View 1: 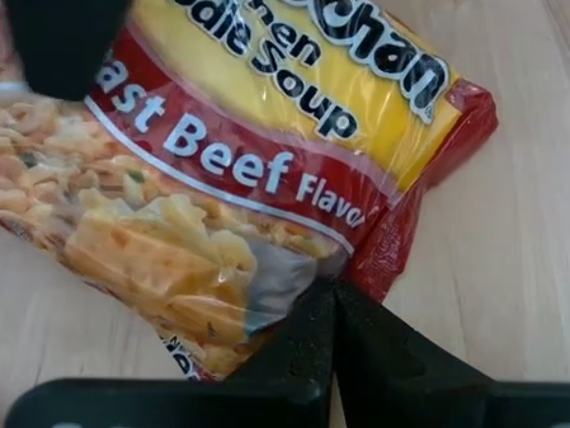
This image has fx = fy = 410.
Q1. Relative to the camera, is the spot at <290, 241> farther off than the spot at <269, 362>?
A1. Yep.

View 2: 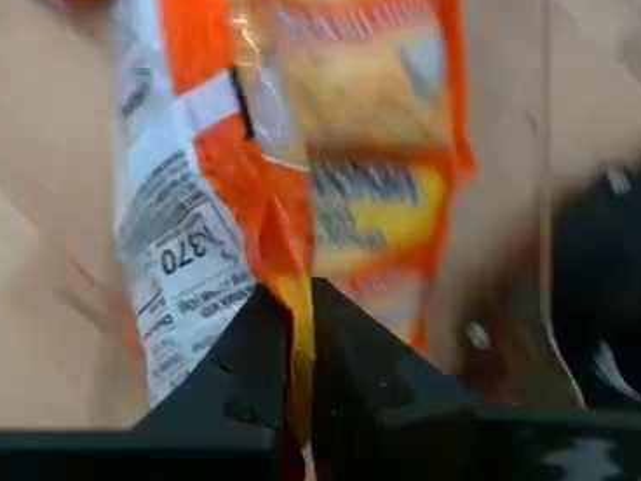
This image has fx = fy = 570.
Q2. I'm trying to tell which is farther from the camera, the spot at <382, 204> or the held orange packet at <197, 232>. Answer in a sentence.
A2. Measured from the camera, the farther of the spot at <382, 204> and the held orange packet at <197, 232> is the spot at <382, 204>.

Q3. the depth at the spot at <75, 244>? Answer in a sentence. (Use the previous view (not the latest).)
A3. Measured from the camera, the spot at <75, 244> is 9.2 centimeters away.

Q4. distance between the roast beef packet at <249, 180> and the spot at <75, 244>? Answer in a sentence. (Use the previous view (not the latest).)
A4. The distance of the roast beef packet at <249, 180> from the spot at <75, 244> is about 4.2 centimeters.

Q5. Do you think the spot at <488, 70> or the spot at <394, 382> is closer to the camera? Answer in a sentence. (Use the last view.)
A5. Between the spot at <488, 70> and the spot at <394, 382>, the lens is nearest to the spot at <394, 382>.

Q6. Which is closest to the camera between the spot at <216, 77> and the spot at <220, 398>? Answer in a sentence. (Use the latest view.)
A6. Between the spot at <216, 77> and the spot at <220, 398>, the one that comes first in depth is the spot at <220, 398>.

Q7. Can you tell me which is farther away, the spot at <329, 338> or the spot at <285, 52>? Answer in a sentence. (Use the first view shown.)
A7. From the camera's viewpoint, the farther of the spot at <329, 338> and the spot at <285, 52> is the spot at <285, 52>.

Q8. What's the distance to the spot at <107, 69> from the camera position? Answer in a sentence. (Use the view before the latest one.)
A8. The distance between the camera and the spot at <107, 69> comes out to 9.9 centimeters.

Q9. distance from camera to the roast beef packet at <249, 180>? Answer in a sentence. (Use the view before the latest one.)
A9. The roast beef packet at <249, 180> is at a depth of 9.7 centimeters.

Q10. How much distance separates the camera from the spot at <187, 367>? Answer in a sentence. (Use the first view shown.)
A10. The camera depth at the spot at <187, 367> is 9.9 centimeters.

